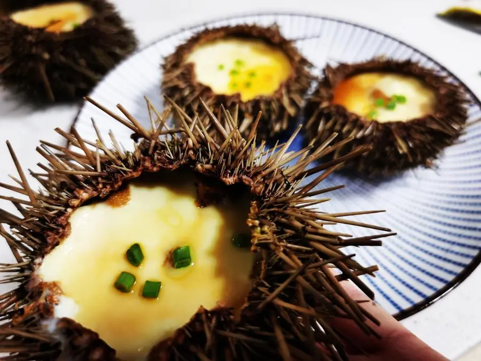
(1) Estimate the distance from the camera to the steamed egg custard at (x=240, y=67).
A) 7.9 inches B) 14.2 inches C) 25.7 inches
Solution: B)
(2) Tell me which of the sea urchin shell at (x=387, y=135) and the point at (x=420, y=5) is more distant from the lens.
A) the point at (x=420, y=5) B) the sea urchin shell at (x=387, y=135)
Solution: A)
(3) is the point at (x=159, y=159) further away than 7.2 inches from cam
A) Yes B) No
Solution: A)
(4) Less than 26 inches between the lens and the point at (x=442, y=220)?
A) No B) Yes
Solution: B)
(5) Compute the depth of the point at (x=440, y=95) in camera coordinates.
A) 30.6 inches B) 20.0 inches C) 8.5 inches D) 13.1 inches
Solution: D)
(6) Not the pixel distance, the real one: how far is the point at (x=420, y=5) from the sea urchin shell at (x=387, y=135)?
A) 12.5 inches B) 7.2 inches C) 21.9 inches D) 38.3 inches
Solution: B)
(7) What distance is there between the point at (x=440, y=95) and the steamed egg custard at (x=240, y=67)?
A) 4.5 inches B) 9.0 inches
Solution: A)
